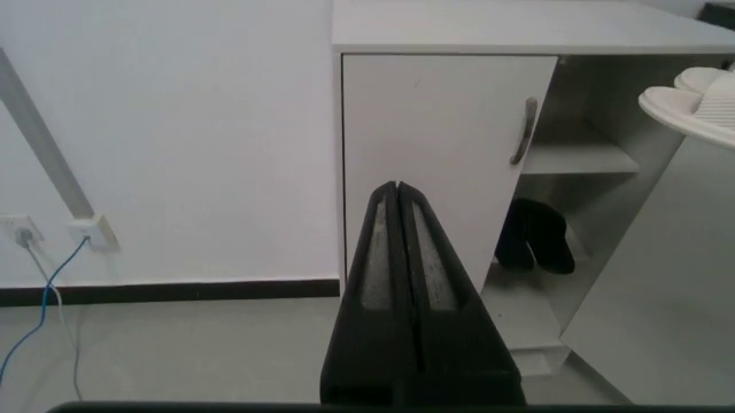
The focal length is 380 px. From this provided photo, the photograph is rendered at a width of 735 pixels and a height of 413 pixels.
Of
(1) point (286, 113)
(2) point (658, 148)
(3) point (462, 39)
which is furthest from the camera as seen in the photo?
(1) point (286, 113)

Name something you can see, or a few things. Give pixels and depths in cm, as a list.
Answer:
- dark slippers [539,235]: 71.1 cm

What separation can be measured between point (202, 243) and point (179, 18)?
0.479m

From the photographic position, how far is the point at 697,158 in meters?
0.478

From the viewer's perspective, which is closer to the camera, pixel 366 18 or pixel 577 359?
pixel 366 18

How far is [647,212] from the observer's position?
1.798ft

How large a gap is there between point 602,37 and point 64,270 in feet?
3.733

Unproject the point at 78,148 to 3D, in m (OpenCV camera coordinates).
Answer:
(-0.535, -0.120, 0.701)

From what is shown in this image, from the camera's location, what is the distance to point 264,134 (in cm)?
70.6

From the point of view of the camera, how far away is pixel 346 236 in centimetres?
51.5

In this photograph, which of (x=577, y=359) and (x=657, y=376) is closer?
(x=657, y=376)

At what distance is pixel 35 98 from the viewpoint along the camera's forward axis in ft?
2.094

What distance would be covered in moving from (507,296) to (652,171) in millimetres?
412

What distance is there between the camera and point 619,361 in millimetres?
679

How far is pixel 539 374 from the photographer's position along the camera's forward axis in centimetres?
86.6

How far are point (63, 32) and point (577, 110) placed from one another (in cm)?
87.9

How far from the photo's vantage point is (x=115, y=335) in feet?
2.996

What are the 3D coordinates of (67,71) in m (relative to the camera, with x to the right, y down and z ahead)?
(-0.488, -0.231, 0.615)
